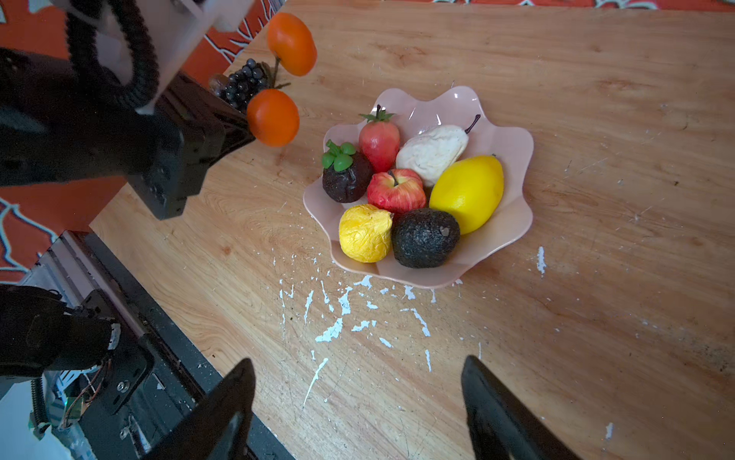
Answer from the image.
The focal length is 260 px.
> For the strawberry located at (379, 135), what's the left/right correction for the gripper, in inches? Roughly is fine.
That's 1 in to the right.
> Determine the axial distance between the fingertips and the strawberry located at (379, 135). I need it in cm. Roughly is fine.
About 26 cm along the axis.
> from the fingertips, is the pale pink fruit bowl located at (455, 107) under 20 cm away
No
